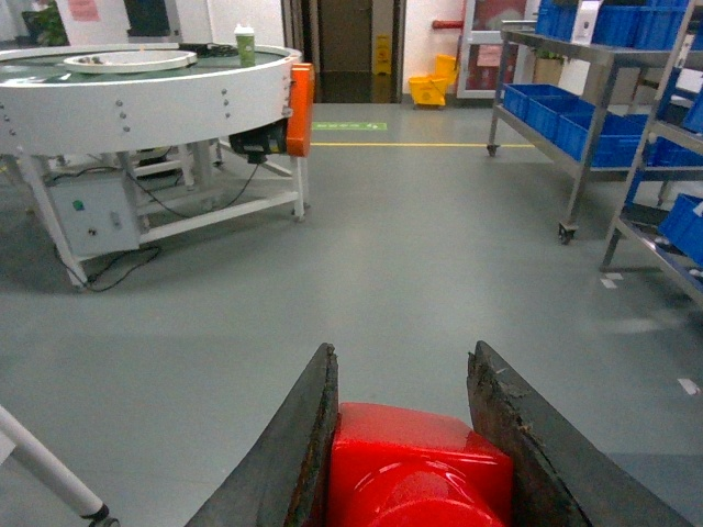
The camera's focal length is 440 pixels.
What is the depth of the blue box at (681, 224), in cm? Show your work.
Real size ≈ 22.1 cm
Edge pixels: (681, 194), (681, 250)
Size in the image = 250 - 194 = 56 px
Distance from the camera = focal length * real size / size in the image = 440 * 22.1 / 56 = 173.6 cm
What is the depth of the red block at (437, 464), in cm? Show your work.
Real size ≈ 3.2 cm
Edge pixels: (331, 464), (511, 464)
Size in the image = 511 - 331 = 180 px
Distance from the camera = focal length * real size / size in the image = 440 * 3.2 / 180 = 7.8 cm
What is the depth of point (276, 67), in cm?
194.2
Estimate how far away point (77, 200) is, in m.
1.736
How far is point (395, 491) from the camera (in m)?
0.067
